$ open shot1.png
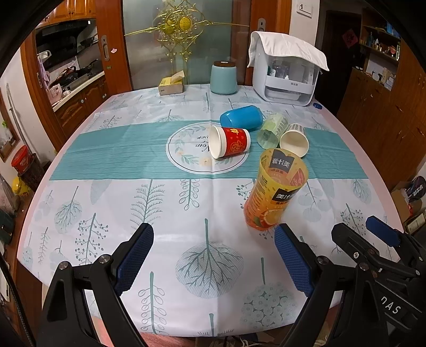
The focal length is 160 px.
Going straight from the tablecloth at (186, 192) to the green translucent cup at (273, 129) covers 24 centimetres.
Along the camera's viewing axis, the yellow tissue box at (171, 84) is 58 centimetres out.
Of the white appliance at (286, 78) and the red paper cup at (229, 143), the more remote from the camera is the white appliance.
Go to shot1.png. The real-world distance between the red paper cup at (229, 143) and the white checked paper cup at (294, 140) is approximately 16 centimetres.
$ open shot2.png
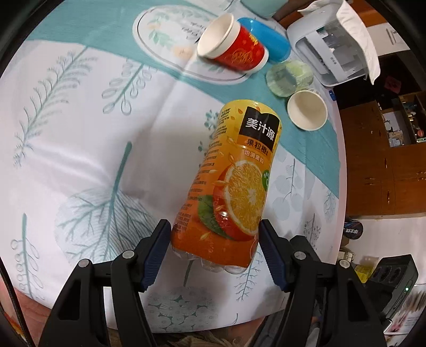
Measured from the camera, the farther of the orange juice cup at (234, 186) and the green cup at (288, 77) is the green cup.
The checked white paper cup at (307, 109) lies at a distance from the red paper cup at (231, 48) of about 17 centimetres.
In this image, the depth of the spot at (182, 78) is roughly 15 centimetres.
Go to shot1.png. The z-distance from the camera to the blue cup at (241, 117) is 39 centimetres.
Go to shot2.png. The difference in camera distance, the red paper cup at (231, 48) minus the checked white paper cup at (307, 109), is -9 centimetres.
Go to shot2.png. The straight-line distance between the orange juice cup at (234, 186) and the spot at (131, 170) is 8 centimetres.
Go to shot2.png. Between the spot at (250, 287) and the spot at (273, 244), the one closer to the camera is the spot at (273, 244).
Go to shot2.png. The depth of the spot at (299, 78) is 19 centimetres.
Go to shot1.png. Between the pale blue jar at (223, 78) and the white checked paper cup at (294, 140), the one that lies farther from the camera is the pale blue jar.
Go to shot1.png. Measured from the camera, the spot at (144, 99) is 58 centimetres away.
